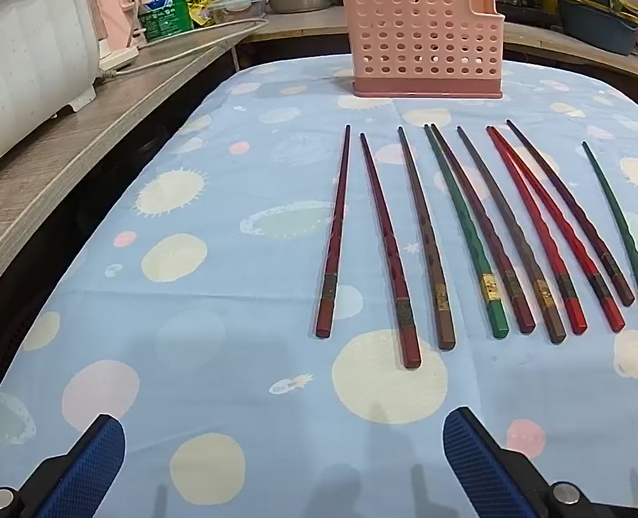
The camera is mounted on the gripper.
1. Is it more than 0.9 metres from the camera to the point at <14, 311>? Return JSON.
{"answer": false}
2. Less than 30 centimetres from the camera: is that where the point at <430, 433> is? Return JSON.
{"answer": true}
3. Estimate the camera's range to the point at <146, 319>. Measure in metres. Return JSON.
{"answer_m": 0.214}
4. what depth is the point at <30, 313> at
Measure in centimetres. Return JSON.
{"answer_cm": 49.0}
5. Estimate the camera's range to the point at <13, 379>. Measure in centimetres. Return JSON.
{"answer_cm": 18.6}
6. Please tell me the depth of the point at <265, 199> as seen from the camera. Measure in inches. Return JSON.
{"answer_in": 11.4}
